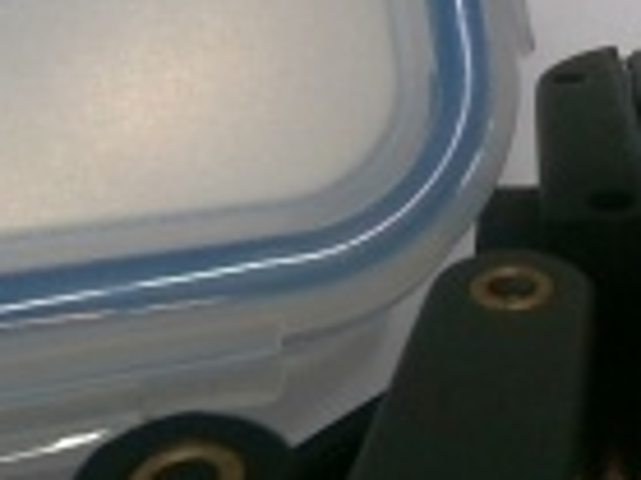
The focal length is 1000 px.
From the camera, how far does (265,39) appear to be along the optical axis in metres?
0.154

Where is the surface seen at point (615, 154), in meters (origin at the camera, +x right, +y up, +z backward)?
(0.028, 0.008, -0.091)

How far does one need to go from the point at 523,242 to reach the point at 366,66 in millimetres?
68

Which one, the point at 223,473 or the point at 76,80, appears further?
the point at 76,80

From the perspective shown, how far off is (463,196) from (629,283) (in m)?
0.059

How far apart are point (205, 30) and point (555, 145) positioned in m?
0.075

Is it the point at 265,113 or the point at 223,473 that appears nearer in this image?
the point at 223,473

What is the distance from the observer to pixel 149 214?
147 millimetres

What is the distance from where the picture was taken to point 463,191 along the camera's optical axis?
141 millimetres

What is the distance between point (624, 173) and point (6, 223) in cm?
9.0

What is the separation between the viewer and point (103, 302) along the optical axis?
136 mm

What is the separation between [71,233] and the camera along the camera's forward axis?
146 mm

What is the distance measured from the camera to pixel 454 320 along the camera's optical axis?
0.245ft

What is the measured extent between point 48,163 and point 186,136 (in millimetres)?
18

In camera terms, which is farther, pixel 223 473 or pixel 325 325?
pixel 325 325

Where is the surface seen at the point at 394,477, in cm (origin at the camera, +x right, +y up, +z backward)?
(0.5, -1.4, -6.1)

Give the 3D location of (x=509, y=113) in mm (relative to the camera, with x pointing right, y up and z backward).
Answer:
(29, 19, -150)

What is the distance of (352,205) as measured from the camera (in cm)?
14.4

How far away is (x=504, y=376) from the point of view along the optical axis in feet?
0.225

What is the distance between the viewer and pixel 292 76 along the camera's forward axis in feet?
0.499

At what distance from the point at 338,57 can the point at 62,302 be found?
51 millimetres
